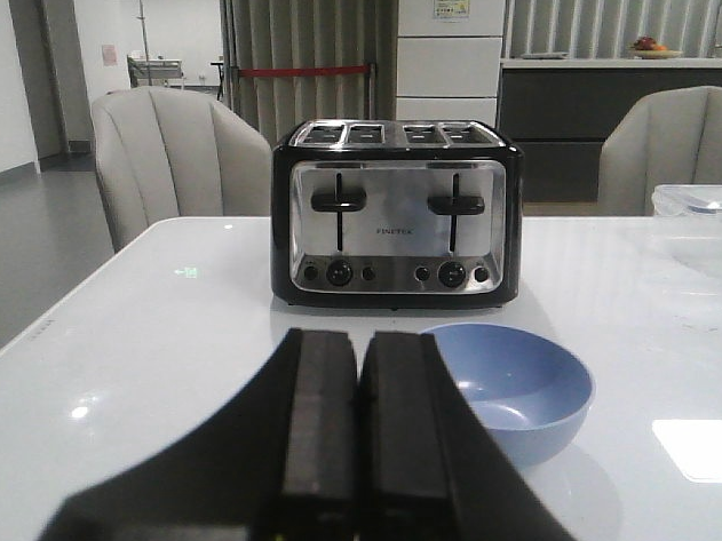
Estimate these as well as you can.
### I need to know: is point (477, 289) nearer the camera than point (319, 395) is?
no

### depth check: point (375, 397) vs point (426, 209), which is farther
point (426, 209)

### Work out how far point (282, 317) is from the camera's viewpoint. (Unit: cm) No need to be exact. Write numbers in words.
fifty-nine centimetres

